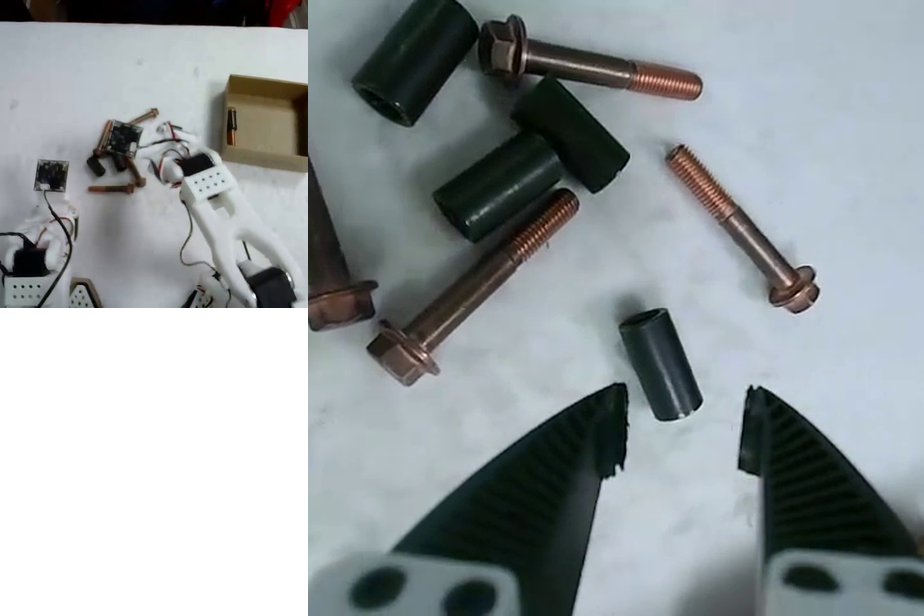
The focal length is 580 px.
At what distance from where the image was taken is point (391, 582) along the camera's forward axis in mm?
76

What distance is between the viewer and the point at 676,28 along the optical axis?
0.190m

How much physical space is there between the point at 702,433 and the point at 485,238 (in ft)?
0.318

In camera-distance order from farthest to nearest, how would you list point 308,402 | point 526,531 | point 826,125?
point 826,125 > point 308,402 > point 526,531

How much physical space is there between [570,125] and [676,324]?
0.243 ft

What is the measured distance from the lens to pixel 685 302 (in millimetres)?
200

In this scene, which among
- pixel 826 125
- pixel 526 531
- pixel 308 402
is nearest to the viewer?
pixel 526 531

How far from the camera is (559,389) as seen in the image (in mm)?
185

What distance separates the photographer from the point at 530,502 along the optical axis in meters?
0.095

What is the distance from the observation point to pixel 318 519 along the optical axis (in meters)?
0.159

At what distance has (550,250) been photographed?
182 mm

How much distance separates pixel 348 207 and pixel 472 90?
0.050 meters

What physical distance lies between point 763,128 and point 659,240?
0.054 meters

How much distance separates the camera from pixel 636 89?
0.599 ft

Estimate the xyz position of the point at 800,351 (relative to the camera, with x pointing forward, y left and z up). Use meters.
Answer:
(0.211, -0.068, -0.016)

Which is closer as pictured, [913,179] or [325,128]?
[325,128]

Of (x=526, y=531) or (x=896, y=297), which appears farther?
(x=896, y=297)

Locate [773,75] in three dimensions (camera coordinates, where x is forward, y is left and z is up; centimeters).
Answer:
(19.9, -5.5, 8.1)

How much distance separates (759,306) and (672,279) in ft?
0.113

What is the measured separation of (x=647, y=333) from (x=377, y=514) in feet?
0.300

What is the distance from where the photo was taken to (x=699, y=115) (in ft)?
0.643

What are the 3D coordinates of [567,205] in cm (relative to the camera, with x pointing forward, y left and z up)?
(17.7, 1.5, 3.2)
